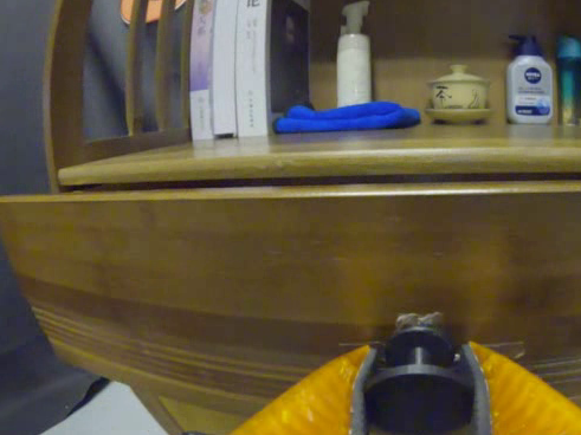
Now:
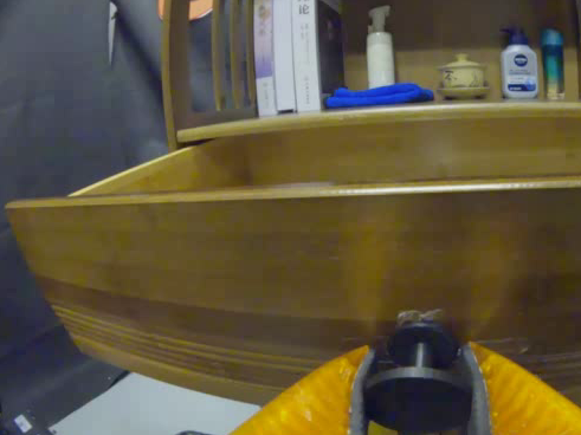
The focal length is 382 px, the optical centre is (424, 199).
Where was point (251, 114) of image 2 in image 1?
[181, 138]
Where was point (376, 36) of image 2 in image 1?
[350, 38]
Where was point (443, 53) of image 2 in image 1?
[434, 64]
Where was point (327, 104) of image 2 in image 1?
[277, 128]
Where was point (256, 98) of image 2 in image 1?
[188, 118]
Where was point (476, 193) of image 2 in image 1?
moved
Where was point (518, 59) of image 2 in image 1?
[530, 74]
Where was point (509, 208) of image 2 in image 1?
moved
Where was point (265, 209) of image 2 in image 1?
moved
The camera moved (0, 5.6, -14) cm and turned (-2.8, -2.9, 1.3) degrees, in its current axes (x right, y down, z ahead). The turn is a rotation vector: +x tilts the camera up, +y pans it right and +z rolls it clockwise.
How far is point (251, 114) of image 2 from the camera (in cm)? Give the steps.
Same point in image 1: (181, 138)
Lens distortion: too large to triangulate
Depth by eye ≈ 50.4 cm
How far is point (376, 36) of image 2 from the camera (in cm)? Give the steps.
Same point in image 1: (350, 38)
Lens distortion: too large to triangulate
Depth by eye ≈ 58.1 cm
